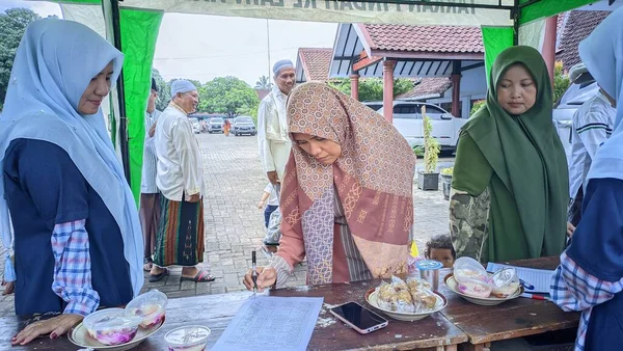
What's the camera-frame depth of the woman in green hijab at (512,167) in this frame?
1.73 meters
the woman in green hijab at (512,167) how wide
0.40 meters
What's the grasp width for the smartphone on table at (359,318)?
0.06 meters
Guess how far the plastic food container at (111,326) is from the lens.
1.22 meters
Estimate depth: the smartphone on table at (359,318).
1.32 meters
